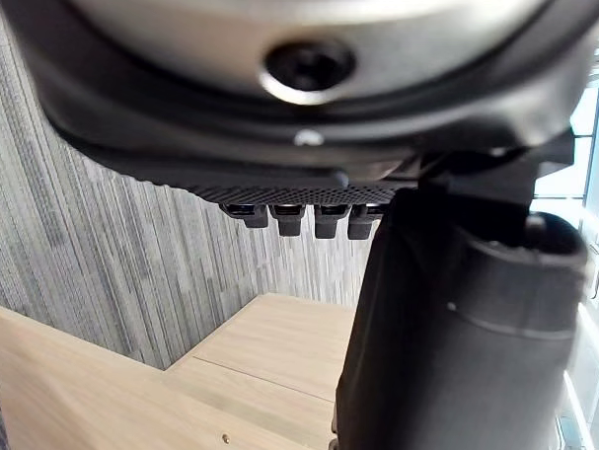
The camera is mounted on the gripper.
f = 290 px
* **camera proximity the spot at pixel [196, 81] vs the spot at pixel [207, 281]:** the spot at pixel [196, 81]
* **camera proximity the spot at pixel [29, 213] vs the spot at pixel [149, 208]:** the spot at pixel [29, 213]
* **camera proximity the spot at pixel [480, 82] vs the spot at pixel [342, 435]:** the spot at pixel [480, 82]
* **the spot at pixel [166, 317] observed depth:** 0.941 m
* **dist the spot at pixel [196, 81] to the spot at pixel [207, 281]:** 1.108 m
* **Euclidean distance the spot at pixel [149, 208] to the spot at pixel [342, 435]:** 0.931 m
